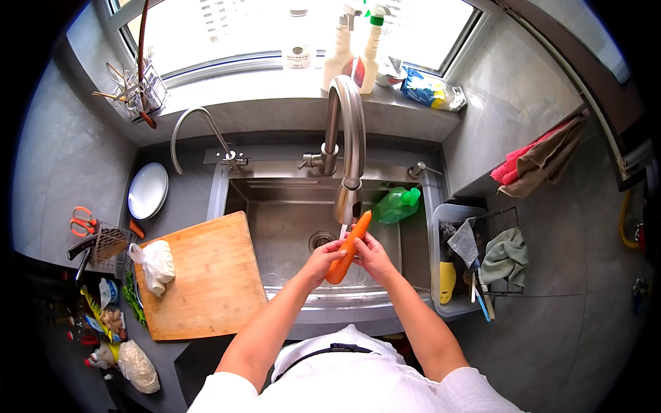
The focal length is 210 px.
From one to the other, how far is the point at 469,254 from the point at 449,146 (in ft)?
1.235

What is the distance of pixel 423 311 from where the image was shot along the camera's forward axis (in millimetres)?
365

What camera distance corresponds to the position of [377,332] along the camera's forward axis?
53.2cm

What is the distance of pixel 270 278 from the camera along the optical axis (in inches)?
29.30

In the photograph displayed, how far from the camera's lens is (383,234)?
1080mm

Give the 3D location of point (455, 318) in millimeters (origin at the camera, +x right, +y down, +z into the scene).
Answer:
(373, 331, 536)

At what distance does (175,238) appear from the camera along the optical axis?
0.506 meters

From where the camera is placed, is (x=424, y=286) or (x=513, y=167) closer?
(x=513, y=167)

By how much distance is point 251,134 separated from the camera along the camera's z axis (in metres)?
0.616

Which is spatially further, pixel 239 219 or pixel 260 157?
pixel 260 157

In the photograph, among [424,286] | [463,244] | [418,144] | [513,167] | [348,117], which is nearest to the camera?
[348,117]

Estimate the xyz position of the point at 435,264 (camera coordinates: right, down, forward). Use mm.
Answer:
(269, 139, 532)

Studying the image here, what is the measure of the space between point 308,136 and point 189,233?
1.593 ft

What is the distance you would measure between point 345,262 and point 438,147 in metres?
0.539

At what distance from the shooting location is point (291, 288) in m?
0.393

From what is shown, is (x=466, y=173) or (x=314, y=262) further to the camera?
(x=466, y=173)

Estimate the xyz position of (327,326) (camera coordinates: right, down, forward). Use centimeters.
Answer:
(-2.8, 31.1, 52.7)

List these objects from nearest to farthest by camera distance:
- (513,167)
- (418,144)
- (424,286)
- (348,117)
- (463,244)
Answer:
(348,117), (513,167), (463,244), (424,286), (418,144)

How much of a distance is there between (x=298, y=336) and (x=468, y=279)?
0.520m

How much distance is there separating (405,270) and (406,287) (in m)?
0.392

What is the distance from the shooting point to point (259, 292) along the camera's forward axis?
508mm

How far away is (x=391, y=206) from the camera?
654mm

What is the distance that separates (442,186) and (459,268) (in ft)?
0.939
